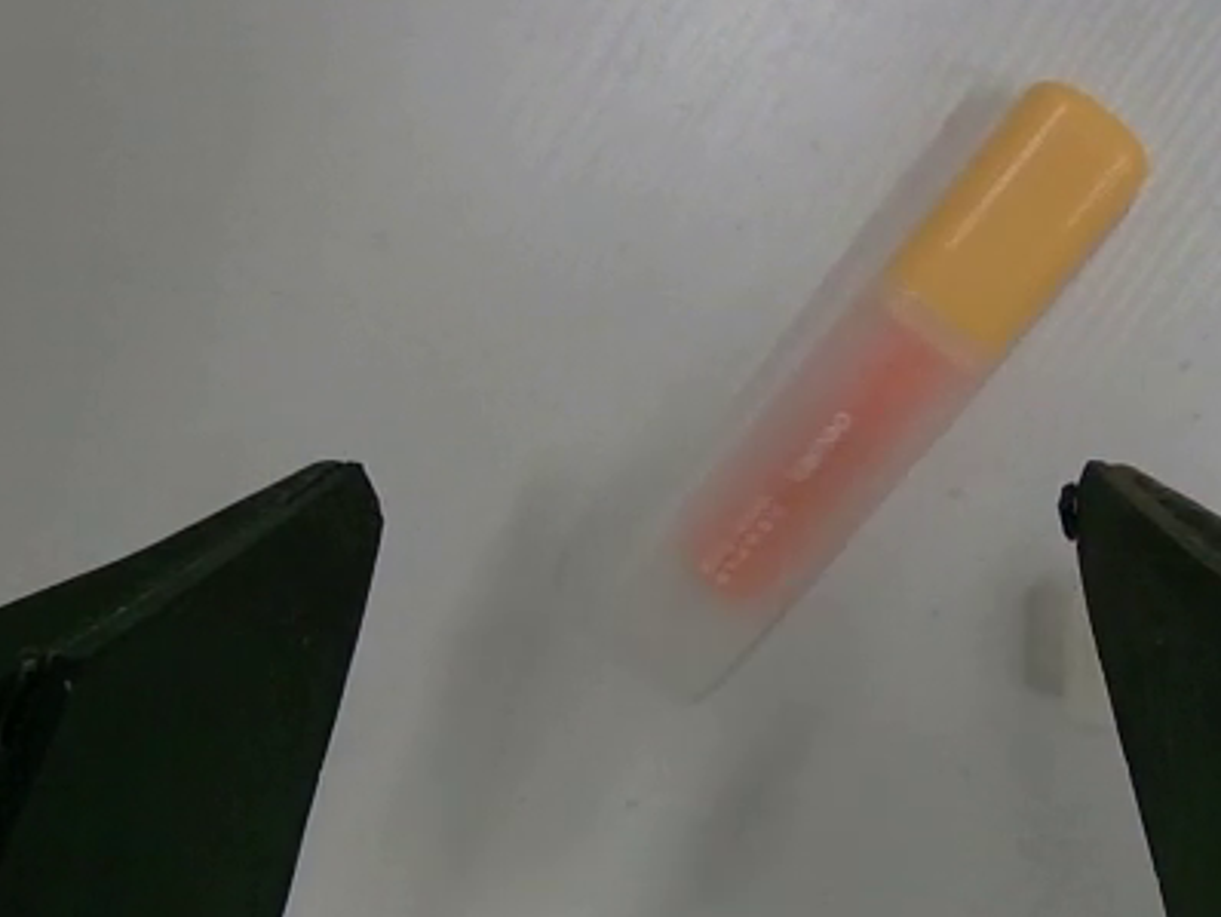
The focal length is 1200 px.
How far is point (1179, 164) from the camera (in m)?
0.200
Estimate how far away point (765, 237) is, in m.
0.205
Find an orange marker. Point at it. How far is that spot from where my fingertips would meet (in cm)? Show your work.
Where the fingertips would meet: pixel (722, 488), depth ≈ 14.9 cm
Orange marker: pixel (1056, 173), depth ≈ 18.6 cm
Ahead = object depth - fingertip depth = 18.6 - 14.9 = 3.7 cm
Right of the fingertips ≈ 5.0 cm
Down from the fingertips ≈ -4.5 cm
Straight-line distance = sqrt(ahead^2 + right^2 + down^2) = sqrt(3.7^2 + 5.0^2 + (-4.5)^2) = 7.7 cm
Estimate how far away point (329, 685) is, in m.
0.138
